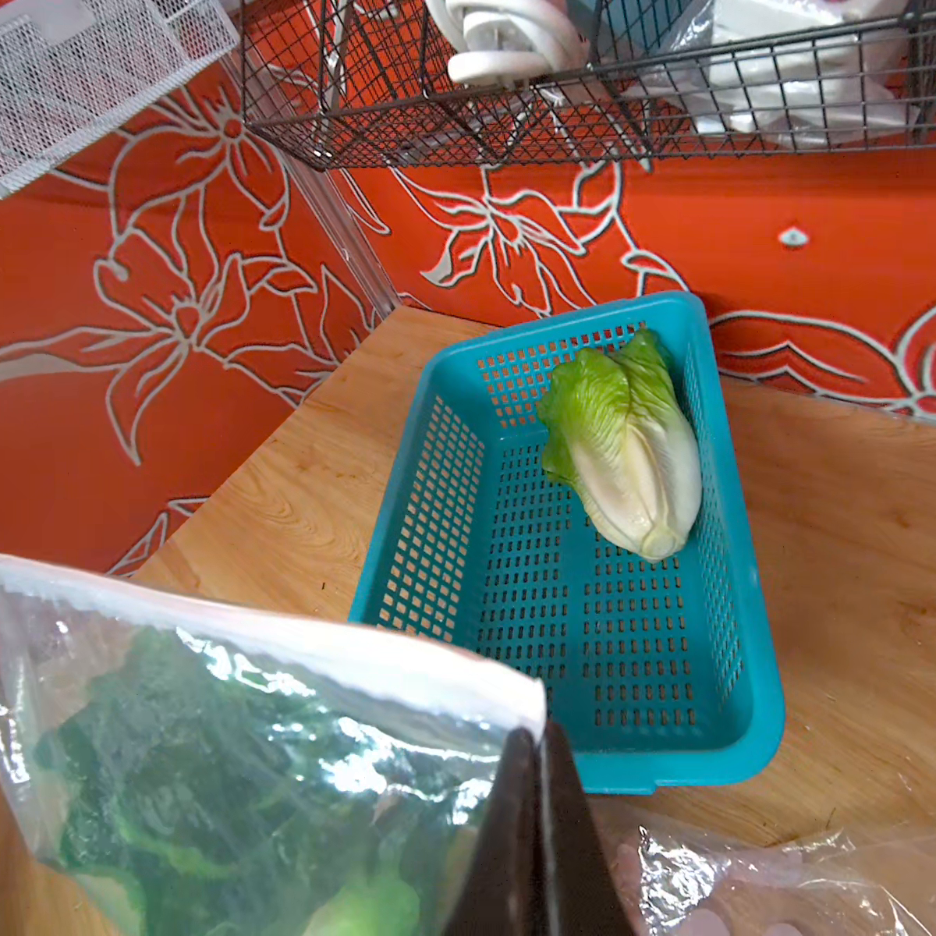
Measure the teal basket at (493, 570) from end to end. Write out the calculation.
True span ≈ 26.3 cm
Edges: (352, 606), (749, 527)
Span in pixels = sqrt((749 - 352)^2 + (606 - 527)^2) = 405 px
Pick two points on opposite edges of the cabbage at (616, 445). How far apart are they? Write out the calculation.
True span ≈ 17.6 cm
Edges: (581, 350), (659, 560)
Span in pixels = sqrt((659 - 581)^2 + (560 - 350)^2) = 224 px
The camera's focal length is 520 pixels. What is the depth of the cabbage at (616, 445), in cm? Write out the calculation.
Distance from the camera = focal length * true span / span in pixels = 520 * 17.6 / 224 = 40.9 cm
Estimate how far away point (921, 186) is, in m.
0.340
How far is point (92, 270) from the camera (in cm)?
58.2
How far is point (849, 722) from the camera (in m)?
0.320
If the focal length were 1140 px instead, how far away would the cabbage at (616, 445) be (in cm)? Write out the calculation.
Distance from the camera = focal length * true span / span in pixels = 1140 * 17.6 / 224 = 89.6 cm
